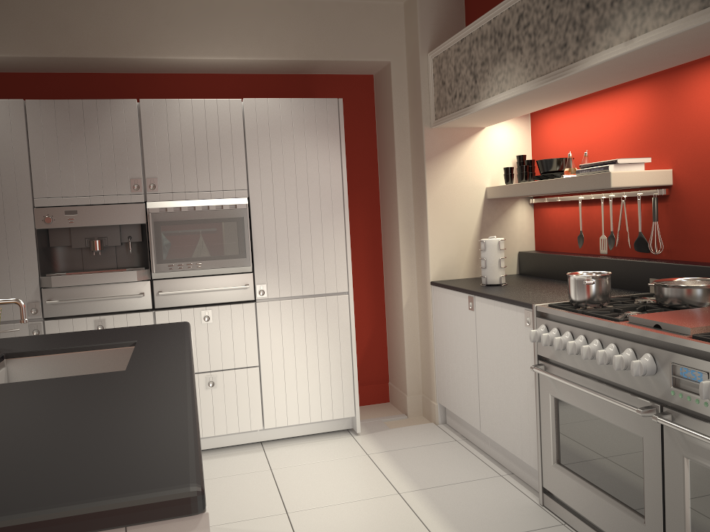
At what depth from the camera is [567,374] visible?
290cm

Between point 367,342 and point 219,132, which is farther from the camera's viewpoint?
point 367,342

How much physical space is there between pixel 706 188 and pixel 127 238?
10.8 feet

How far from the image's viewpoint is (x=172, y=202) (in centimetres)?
394

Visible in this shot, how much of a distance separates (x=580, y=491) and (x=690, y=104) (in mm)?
1946

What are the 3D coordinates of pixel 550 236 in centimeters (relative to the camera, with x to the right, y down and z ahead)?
(136, -20, 446)

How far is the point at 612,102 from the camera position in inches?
146

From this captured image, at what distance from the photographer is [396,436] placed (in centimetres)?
431

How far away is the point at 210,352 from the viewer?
4065mm

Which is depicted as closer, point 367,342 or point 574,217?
point 574,217

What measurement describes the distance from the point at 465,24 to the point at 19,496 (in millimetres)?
4113

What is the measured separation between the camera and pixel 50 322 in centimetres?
381

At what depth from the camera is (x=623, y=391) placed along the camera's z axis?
8.35ft

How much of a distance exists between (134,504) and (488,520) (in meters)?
2.37

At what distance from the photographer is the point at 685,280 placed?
2.96 meters

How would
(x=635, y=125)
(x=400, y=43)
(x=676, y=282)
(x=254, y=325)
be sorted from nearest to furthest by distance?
(x=676, y=282)
(x=635, y=125)
(x=254, y=325)
(x=400, y=43)

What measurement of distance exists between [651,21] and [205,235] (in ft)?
8.89

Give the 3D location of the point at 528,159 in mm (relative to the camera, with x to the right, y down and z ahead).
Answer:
(1252, -768, 4603)

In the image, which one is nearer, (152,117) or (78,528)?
(78,528)

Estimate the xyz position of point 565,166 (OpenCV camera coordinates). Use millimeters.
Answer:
(1304, -620, 3956)

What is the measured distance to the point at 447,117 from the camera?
4.13 meters

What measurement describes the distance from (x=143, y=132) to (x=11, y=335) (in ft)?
4.68

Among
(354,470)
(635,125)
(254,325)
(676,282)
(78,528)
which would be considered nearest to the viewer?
(78,528)
